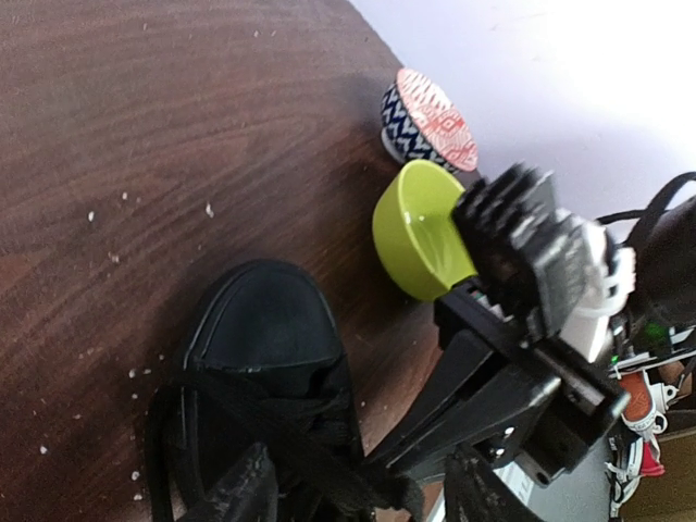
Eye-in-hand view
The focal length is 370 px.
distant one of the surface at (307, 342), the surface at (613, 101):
the surface at (613, 101)
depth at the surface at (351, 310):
24 centimetres
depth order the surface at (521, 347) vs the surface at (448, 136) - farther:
the surface at (448, 136)
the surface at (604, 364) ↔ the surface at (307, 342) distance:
15 centimetres
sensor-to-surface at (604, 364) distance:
15 centimetres
